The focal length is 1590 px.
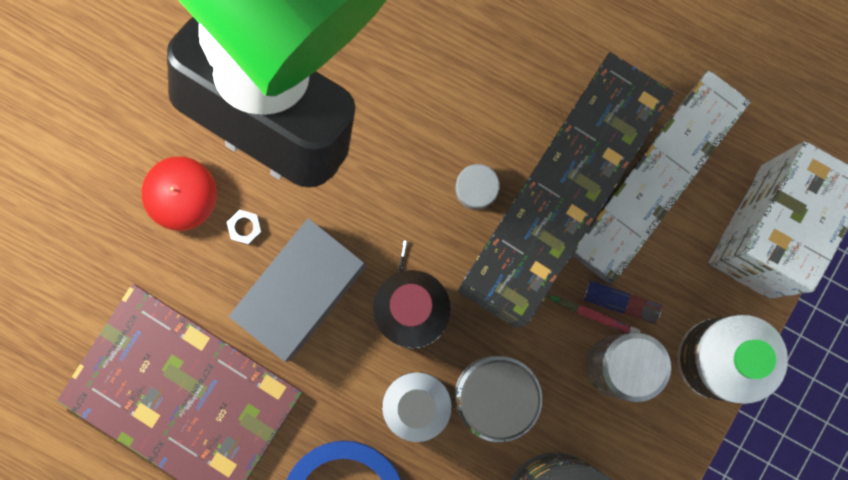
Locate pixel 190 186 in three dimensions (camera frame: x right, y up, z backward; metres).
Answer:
(-0.193, 0.044, -1.316)

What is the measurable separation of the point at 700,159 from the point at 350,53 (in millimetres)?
314

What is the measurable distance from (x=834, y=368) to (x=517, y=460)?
104.9cm

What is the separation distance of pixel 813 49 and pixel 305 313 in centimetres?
49.6

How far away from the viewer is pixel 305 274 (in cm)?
130.6

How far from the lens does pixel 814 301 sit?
2.281 m

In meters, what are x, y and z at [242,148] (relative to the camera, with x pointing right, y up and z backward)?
(-0.122, 0.061, -1.068)

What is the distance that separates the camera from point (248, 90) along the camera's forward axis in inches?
39.26

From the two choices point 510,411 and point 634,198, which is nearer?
point 510,411

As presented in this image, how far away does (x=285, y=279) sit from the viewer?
1306 mm

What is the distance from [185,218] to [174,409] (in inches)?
6.38

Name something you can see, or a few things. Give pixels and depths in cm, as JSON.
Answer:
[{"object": "can", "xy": [629, 367], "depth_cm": 122.7}, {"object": "bottle", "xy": [417, 407], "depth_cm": 122.4}]

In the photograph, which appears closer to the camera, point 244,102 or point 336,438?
point 244,102

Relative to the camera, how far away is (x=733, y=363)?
4.004 feet

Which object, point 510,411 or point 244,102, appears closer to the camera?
point 244,102

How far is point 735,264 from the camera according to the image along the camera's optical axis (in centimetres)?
128.6

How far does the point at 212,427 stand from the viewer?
133.8 centimetres

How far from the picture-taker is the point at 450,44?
1381mm
